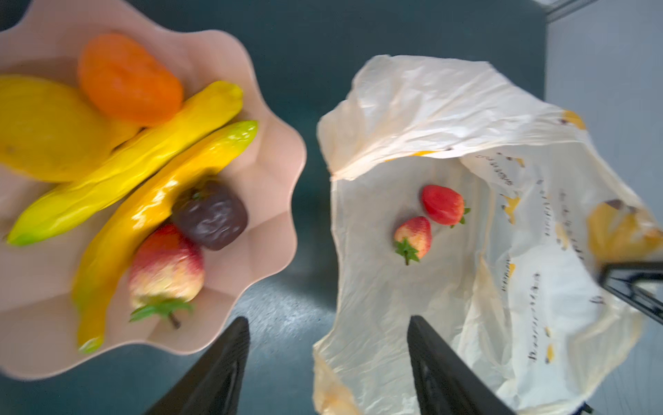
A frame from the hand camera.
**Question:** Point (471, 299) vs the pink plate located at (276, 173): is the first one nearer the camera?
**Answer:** no

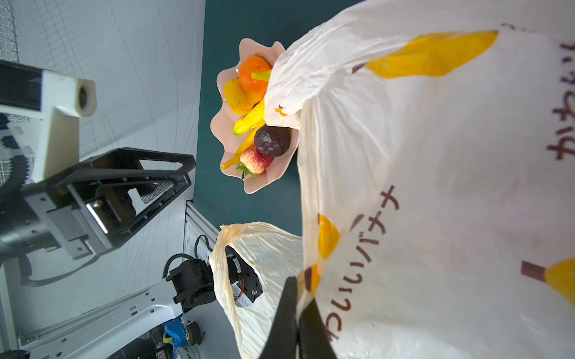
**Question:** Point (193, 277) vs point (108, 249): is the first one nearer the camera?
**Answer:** no

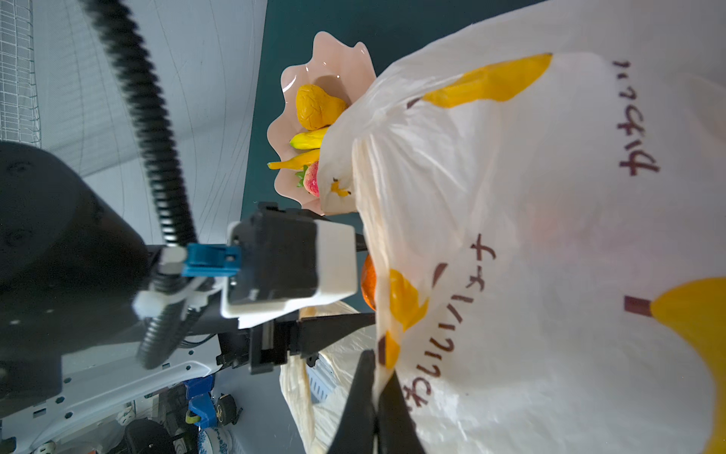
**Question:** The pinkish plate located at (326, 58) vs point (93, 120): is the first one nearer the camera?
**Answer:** yes

